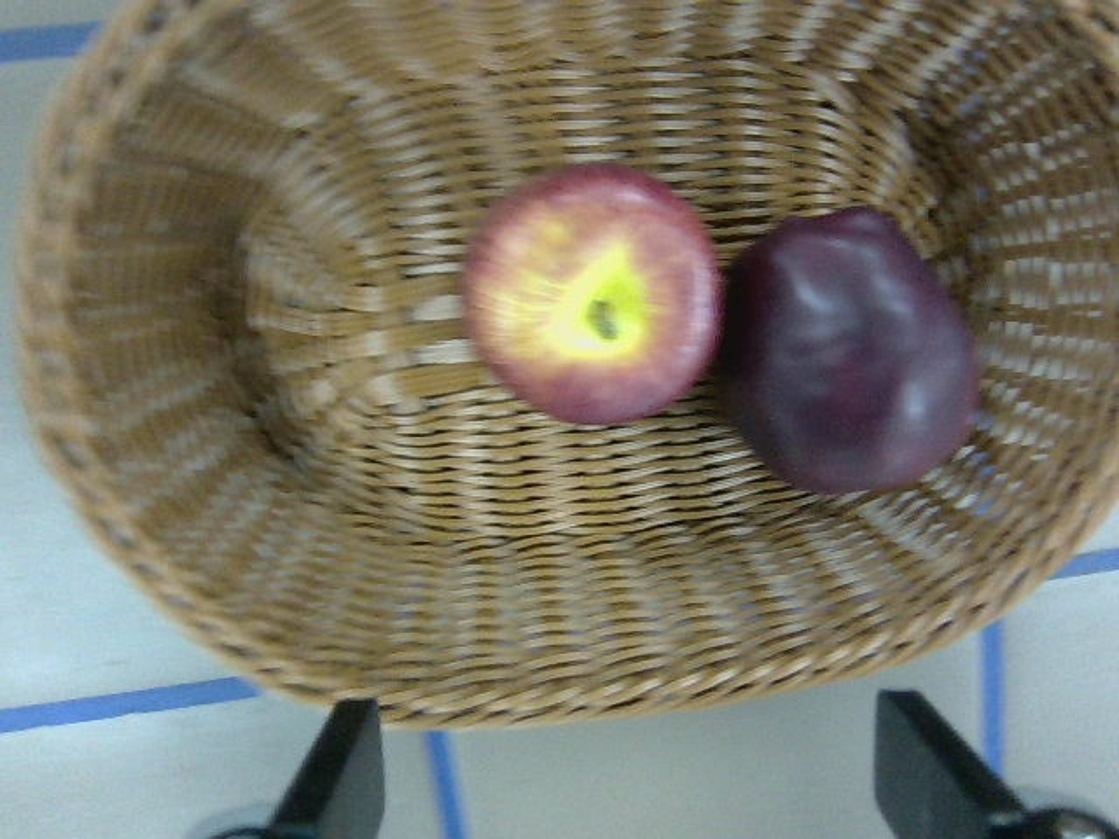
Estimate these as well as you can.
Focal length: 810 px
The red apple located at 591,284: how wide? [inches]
3 in
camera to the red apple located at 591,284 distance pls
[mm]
218 mm
